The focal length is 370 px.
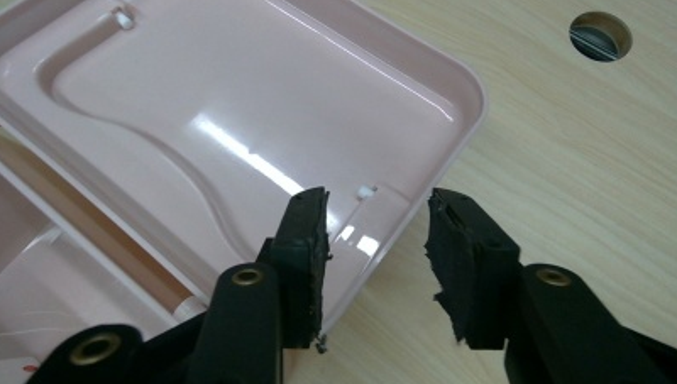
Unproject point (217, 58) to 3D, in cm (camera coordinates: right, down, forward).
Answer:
(-6.6, -7.3, 20.2)

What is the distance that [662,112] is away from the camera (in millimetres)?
277

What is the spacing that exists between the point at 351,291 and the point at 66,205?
0.118 metres

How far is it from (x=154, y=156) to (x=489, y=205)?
21.7 cm

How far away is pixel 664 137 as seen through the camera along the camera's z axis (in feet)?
0.889

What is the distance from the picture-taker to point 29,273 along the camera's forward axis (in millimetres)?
261

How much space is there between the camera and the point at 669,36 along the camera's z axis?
29.5 centimetres

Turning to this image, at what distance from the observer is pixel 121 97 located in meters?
0.192

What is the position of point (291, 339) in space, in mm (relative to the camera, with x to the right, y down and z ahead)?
(-10, 32, 79)

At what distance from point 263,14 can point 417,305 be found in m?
0.206

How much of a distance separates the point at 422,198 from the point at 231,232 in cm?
8.4

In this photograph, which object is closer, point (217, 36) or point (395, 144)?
point (395, 144)

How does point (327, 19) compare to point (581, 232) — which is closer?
point (327, 19)

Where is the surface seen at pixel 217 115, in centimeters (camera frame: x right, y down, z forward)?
(-6.2, -3.9, 19.0)

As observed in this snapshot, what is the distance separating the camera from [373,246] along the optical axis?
156 mm

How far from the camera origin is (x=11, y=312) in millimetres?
254

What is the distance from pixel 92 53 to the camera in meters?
0.201

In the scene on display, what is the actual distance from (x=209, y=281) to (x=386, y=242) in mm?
72

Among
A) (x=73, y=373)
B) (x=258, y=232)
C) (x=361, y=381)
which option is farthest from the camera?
(x=361, y=381)

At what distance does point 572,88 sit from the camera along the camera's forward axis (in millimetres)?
286

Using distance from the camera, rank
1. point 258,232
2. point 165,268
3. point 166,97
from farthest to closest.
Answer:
point 166,97 > point 258,232 > point 165,268

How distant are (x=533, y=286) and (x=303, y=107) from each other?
5.97 inches

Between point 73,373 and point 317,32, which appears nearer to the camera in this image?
point 73,373
